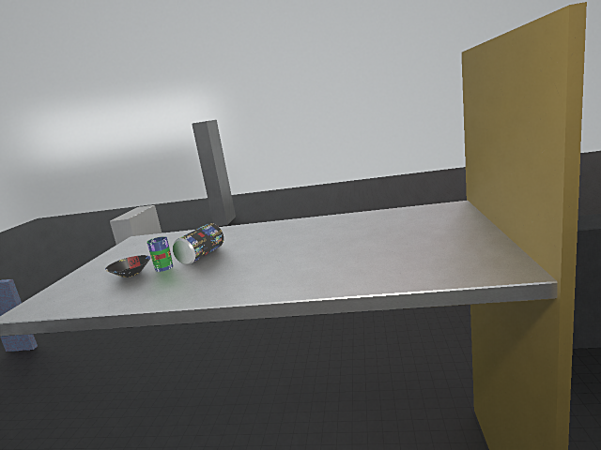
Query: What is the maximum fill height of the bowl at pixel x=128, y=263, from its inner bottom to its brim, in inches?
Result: 0.8 inches
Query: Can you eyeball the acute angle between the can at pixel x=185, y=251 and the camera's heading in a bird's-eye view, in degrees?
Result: 27°
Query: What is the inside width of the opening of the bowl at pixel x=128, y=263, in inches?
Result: 3.7 inches
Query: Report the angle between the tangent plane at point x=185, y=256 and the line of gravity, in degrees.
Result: 0°
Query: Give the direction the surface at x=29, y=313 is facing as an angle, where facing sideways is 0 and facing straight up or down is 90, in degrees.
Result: 90°
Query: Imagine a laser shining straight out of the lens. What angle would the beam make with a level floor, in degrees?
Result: 16°
